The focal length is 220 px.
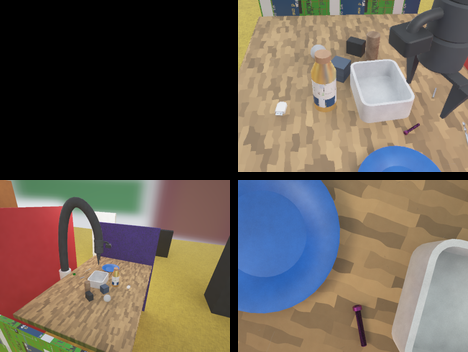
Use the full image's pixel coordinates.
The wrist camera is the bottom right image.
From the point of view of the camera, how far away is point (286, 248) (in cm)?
21.6

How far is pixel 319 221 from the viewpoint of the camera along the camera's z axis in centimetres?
20.8

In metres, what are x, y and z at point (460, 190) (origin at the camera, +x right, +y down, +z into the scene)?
(0.106, -0.074, 0.221)

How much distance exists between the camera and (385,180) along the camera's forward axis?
21.9cm

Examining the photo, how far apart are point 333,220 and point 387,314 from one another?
0.107 meters

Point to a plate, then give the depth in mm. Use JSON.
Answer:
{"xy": [275, 239], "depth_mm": 215}

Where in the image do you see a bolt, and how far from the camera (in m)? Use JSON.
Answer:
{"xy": [360, 324], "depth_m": 0.218}

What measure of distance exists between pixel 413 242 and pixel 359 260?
0.057 metres

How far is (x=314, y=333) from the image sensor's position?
22.4 cm

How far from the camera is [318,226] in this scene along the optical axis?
20.9 cm

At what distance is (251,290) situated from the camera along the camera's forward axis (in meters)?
0.210

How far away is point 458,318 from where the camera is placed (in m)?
0.224

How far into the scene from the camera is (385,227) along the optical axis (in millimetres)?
221

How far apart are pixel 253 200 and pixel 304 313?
121 millimetres

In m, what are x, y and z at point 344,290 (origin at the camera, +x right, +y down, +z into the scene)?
(-0.008, 0.024, 0.223)

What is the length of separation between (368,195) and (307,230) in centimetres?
7.0
